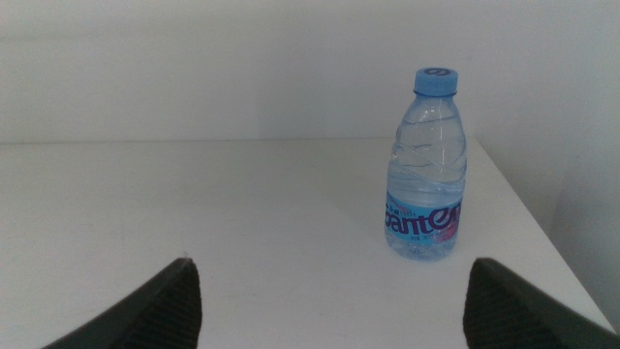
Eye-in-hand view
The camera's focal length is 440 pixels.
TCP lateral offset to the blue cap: 9.0 centimeters right
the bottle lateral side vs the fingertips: right
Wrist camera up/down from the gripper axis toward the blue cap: up
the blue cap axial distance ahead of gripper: 24.1 centimeters
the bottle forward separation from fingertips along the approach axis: 24.2 centimeters
